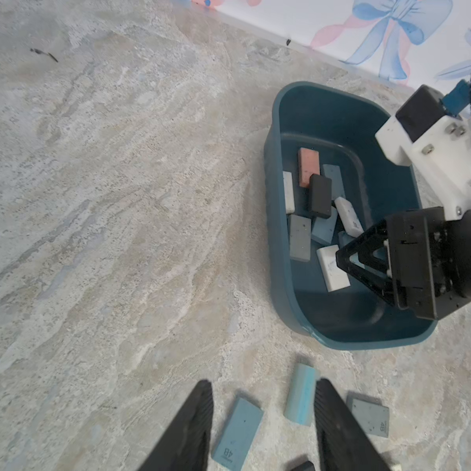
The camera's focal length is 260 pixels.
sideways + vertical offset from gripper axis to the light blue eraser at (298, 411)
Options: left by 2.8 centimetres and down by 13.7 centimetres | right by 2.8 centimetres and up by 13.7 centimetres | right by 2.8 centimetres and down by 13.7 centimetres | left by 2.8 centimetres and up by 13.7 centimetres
right by 2.8 centimetres and down by 13.7 centimetres
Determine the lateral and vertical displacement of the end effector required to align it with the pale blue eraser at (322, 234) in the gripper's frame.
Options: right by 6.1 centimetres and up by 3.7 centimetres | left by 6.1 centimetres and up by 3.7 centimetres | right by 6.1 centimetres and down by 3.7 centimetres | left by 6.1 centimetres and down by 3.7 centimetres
right by 6.1 centimetres and down by 3.7 centimetres
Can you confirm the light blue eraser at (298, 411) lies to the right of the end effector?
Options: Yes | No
Yes
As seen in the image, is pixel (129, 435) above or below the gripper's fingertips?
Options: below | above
below
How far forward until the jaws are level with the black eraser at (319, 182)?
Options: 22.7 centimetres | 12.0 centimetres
22.7 centimetres
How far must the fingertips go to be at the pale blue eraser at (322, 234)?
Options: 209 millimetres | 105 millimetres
209 millimetres
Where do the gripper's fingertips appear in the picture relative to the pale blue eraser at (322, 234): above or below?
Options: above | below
below
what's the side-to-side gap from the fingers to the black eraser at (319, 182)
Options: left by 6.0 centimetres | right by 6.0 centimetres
right by 6.0 centimetres
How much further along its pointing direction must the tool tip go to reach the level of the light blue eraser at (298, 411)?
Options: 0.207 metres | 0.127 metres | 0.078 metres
0.078 metres
